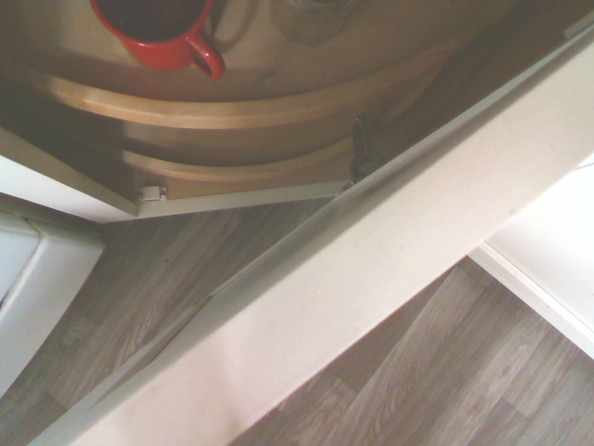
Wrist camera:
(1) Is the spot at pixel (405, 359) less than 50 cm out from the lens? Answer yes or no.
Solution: no
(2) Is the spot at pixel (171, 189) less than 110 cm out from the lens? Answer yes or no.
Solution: yes
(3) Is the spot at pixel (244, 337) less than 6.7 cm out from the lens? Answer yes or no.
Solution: no
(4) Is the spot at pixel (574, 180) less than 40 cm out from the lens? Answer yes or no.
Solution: no
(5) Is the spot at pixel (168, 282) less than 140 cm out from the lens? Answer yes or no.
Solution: yes
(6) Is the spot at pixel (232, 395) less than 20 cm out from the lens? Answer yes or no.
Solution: yes
